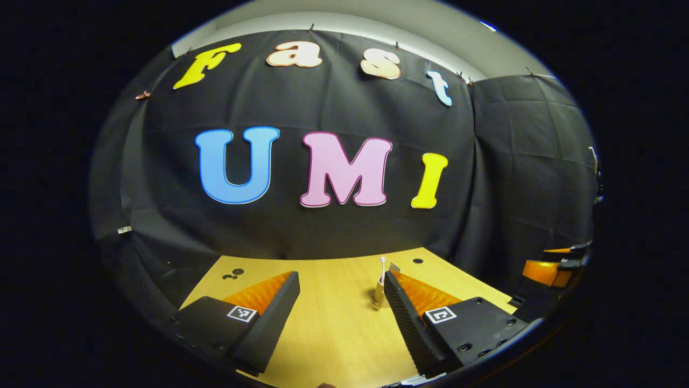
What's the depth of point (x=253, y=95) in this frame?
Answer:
approx. 0.464 m
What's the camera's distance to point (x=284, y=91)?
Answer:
approx. 0.494 m
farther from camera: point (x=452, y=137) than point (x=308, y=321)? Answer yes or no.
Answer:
yes
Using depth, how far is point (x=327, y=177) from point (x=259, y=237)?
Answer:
approx. 0.394 m
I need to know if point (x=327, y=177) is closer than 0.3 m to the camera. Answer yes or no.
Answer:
no
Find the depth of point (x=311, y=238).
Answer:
approx. 0.686 m
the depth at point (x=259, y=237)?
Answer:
approx. 0.629 m
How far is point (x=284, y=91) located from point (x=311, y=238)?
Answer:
approx. 0.669 m
